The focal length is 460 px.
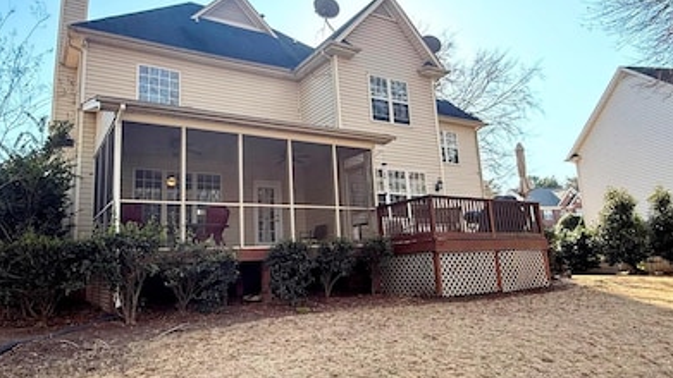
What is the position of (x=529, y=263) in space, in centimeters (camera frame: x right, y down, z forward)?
(434, 169, 1103)

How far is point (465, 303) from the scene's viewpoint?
28.9 ft

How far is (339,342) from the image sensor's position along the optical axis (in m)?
5.74

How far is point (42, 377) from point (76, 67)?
33.5 feet

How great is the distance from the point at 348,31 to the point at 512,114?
50.9 ft

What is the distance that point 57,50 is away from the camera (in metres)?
11.7

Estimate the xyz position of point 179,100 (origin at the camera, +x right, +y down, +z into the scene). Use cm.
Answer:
(-410, -232, 1171)

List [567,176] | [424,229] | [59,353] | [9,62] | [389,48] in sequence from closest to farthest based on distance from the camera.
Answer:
[59,353], [9,62], [424,229], [389,48], [567,176]

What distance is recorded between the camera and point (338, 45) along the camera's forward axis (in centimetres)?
1266

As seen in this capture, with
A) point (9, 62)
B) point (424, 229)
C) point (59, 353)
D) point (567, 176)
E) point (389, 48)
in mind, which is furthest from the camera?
point (567, 176)

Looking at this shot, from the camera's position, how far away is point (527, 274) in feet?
35.9

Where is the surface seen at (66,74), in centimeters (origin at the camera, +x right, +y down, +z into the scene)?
(-750, -318, 1218)

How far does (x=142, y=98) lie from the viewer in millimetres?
11206

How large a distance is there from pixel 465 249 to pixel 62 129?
9326 mm

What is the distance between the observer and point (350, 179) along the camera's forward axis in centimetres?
1290

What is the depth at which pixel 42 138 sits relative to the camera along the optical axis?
31.6 feet

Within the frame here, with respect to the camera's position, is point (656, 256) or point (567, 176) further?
point (567, 176)

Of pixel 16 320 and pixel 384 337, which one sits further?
pixel 16 320

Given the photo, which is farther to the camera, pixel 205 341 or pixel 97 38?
pixel 97 38

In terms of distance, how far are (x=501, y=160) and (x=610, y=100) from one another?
18.9 feet

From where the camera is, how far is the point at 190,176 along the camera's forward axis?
481 inches

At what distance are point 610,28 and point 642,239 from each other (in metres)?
7.76

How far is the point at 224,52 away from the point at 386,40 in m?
4.91
